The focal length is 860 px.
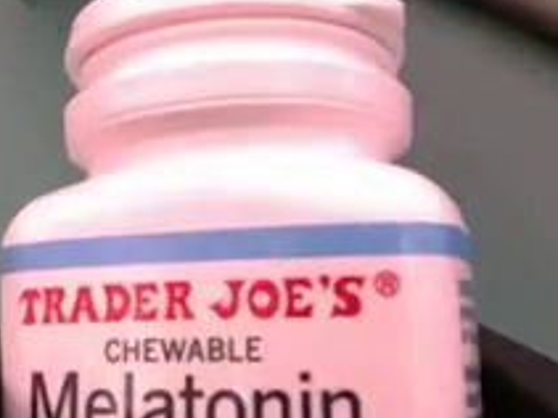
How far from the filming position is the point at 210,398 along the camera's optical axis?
0.248 feet

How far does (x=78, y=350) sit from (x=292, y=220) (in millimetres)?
23

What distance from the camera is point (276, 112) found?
85 mm

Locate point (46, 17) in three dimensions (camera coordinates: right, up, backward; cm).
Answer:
(-13.2, 10.8, -46.8)

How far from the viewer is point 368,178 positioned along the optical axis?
8.1 cm

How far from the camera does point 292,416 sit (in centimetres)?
7.5

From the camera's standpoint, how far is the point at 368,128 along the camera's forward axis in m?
0.088

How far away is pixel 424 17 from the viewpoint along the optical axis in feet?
1.648

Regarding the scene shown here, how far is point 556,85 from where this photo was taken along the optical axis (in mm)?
450

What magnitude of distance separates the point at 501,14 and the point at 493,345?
42.9cm

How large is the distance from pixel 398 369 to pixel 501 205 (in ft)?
0.995

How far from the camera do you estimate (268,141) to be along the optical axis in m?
0.085

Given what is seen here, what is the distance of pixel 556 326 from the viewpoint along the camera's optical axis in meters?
0.316

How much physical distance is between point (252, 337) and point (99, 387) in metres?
0.015

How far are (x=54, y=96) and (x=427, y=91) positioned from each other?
0.600 ft

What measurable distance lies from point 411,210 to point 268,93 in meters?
0.018

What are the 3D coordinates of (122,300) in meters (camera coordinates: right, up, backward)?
(-0.015, -0.008, -0.079)

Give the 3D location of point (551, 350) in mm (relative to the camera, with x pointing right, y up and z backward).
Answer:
(90, -48, -307)
